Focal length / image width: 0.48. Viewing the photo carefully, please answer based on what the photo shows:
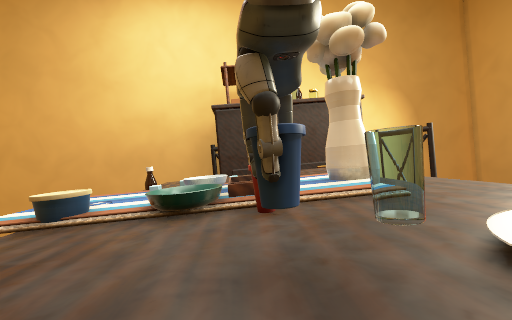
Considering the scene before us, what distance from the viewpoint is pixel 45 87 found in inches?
101.33

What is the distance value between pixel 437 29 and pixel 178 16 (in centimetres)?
289.8

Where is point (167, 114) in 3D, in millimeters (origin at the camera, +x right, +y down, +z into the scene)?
(-926, -476, 2673)

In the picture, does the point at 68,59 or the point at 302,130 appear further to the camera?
the point at 68,59

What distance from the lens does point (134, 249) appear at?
312 millimetres

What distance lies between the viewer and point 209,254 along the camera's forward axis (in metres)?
0.273

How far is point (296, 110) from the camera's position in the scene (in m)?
2.126

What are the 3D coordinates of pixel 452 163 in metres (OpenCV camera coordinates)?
(2.259, 0.040, 2.937)

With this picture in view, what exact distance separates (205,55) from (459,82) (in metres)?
2.897

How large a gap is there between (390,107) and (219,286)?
316.3 cm

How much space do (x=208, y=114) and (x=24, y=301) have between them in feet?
8.506

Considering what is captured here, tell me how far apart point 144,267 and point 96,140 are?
111.25 inches

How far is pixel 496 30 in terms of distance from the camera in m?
2.609

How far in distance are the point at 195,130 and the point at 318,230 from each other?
251.2 cm

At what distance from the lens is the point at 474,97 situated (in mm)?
2906

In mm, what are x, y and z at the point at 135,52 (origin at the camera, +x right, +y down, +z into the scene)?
(-1248, -1113, 2646)

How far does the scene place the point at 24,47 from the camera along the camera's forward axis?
2.557 m

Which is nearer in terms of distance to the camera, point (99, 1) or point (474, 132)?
point (99, 1)

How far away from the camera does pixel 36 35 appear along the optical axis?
2567mm

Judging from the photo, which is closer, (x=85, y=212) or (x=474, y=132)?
(x=85, y=212)

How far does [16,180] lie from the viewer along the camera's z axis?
2552 millimetres

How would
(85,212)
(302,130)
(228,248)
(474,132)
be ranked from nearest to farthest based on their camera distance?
(302,130), (228,248), (85,212), (474,132)

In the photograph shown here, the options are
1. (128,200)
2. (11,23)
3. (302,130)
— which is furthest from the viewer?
(11,23)
